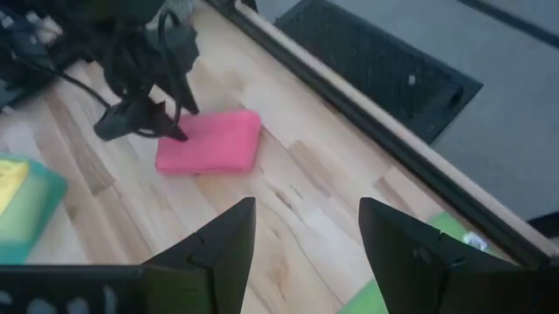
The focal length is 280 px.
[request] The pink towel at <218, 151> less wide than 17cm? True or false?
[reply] true
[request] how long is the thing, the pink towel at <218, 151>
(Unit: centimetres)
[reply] about 15cm
